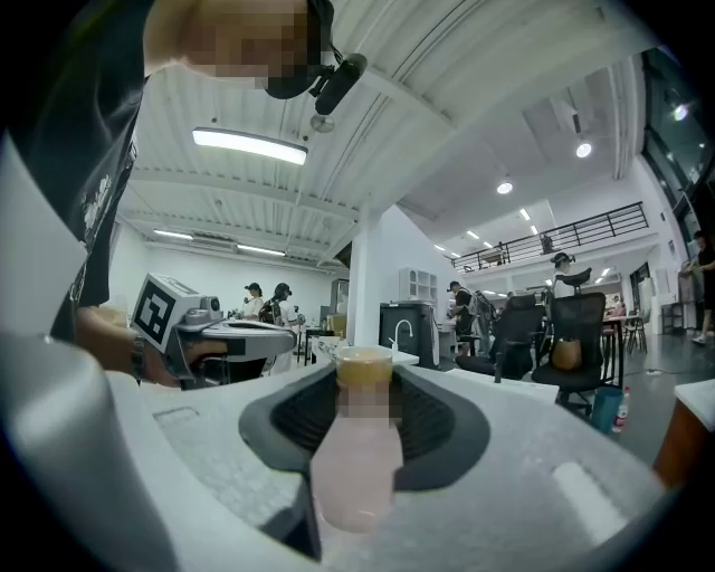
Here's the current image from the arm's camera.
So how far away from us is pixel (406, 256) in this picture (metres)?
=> 3.74 m
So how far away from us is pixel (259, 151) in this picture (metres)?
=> 1.22 m
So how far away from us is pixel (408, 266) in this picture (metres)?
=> 3.71 m
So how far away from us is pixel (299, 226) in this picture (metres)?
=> 3.32 m
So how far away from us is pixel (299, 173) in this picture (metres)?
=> 1.93 m
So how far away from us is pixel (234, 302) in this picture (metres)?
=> 4.30 m
